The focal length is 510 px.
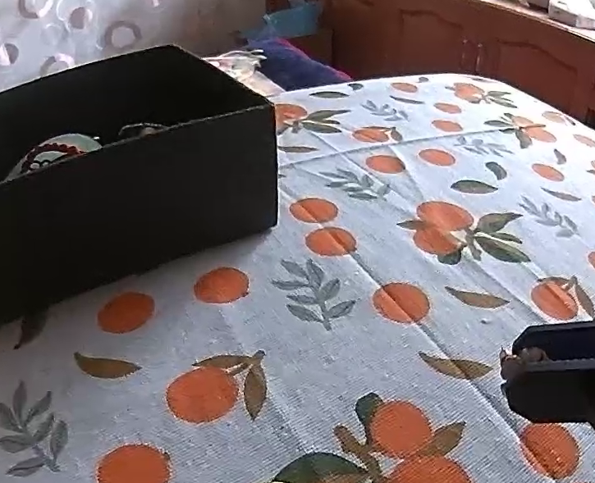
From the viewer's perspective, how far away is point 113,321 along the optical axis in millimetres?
171

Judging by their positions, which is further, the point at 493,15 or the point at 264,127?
the point at 493,15

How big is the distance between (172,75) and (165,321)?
15.7 centimetres

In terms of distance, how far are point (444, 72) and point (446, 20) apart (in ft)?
0.584

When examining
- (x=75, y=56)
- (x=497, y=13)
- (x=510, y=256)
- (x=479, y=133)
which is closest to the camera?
(x=510, y=256)

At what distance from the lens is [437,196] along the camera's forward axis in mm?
244

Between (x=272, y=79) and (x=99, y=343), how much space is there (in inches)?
46.55

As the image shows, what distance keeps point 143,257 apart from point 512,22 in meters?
1.408

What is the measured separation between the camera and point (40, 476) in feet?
0.395

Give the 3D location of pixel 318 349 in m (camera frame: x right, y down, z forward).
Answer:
(0.007, 0.035, 0.162)

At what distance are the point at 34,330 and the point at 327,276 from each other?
0.112m

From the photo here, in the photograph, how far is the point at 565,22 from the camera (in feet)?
3.890

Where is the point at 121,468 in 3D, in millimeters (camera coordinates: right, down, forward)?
(-50, 61, 124)

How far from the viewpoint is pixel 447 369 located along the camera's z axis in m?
0.156

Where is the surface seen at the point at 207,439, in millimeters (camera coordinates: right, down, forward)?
(-26, 55, 133)

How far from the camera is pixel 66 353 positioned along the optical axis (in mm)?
159

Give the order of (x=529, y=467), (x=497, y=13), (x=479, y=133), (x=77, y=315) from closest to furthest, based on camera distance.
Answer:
(x=529, y=467), (x=77, y=315), (x=479, y=133), (x=497, y=13)

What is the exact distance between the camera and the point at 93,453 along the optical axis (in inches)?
5.03

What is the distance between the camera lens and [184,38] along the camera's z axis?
201.3 cm

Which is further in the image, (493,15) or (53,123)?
(493,15)

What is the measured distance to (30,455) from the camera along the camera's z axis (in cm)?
12.6

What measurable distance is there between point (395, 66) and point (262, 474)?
5.730 feet
